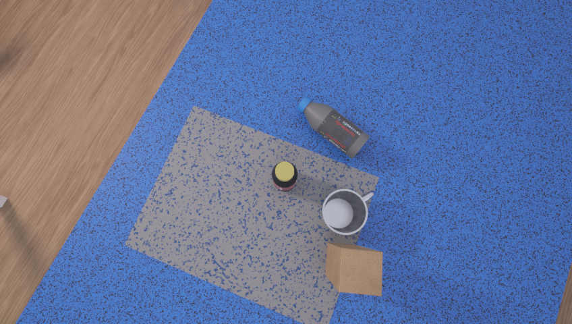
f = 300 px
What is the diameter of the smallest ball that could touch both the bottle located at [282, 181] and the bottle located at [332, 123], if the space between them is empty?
84 millimeters
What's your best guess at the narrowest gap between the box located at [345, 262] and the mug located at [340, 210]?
17 millimeters
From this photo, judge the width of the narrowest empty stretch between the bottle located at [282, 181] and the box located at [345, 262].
115 millimeters
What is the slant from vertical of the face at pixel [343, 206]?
90 deg
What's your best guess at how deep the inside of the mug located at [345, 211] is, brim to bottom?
63 millimeters
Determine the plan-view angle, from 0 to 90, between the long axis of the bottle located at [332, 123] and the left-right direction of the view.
39 deg
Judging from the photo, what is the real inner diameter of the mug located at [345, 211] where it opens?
67 millimeters
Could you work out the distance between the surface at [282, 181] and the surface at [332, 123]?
144 millimeters
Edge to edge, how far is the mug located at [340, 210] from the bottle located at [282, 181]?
57 millimeters
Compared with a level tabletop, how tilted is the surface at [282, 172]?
0 deg
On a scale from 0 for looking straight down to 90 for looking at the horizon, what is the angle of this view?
12 deg
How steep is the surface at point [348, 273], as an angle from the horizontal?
0 deg
